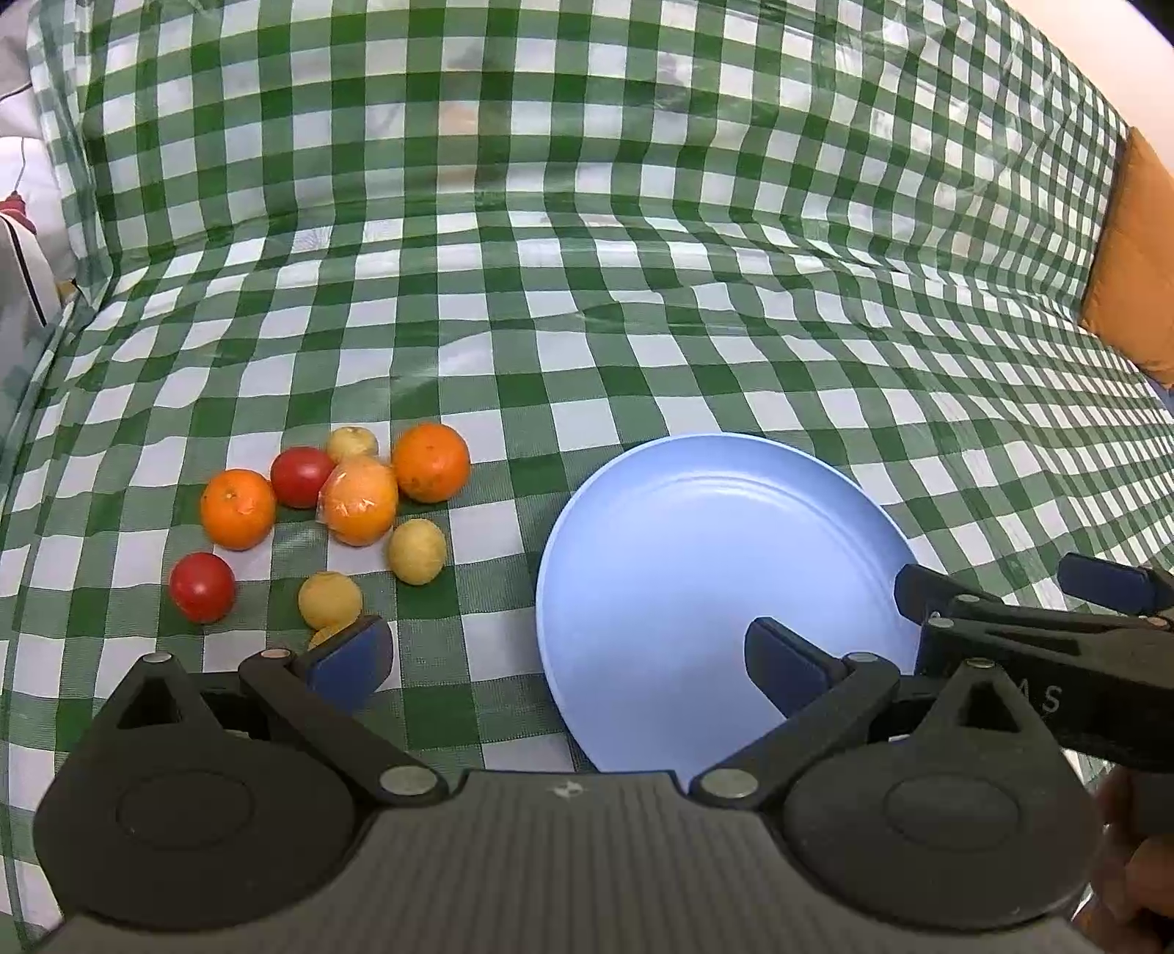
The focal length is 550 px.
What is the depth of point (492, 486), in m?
0.27
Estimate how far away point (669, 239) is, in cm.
41.7
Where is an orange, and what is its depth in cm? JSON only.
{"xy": [430, 459], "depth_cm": 24.6}
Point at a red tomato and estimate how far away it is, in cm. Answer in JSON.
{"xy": [202, 584], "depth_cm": 18.7}
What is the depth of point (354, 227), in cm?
38.9
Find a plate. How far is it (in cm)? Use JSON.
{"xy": [690, 538], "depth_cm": 25.9}
